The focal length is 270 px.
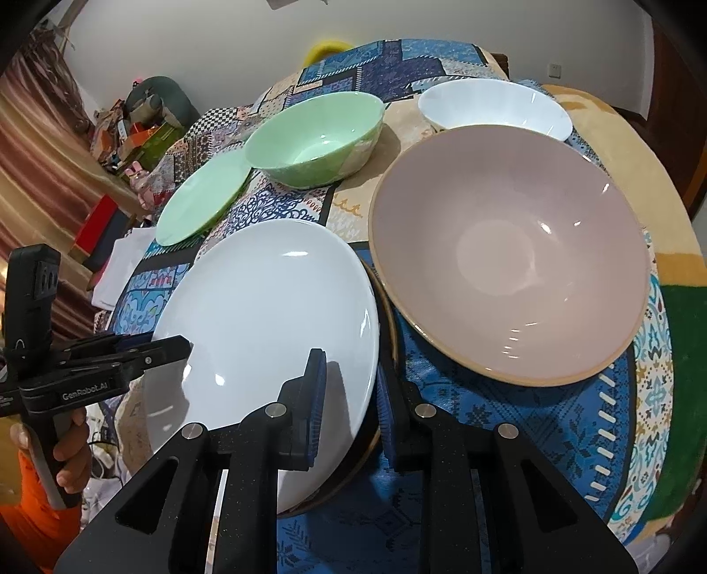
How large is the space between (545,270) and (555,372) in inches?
3.22

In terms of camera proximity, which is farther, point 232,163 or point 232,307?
point 232,163

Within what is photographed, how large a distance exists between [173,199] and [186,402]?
0.358m

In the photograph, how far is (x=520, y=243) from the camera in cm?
15.0

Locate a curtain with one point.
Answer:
[39,177]

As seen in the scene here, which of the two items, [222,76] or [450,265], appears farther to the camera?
[222,76]

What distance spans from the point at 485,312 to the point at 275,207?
19.5 centimetres

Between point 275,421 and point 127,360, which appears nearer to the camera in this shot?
point 275,421

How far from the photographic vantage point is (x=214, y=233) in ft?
0.944

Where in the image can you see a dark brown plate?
(385, 326)

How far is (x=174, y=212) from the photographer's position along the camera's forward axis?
36.1cm

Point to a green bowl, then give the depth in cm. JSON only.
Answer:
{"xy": [317, 136], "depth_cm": 28.0}

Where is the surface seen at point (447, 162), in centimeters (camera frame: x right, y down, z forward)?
(6.5, -8.3, 15.1)

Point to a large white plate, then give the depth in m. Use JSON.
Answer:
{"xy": [265, 317], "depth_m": 0.175}

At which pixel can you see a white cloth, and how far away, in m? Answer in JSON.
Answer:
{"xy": [119, 274], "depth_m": 0.642}

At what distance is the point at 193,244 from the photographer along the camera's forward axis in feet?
0.975

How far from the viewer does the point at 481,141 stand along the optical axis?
0.142 metres

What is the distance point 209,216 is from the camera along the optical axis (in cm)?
31.3

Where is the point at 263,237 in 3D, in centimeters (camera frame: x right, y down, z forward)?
(-5.8, -4.0, 18.6)

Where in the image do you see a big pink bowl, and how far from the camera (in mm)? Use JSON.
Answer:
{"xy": [508, 251], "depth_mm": 151}

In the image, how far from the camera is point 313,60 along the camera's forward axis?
1.042 meters

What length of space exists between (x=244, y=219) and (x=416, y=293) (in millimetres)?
192

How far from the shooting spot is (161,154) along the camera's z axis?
116.7 centimetres
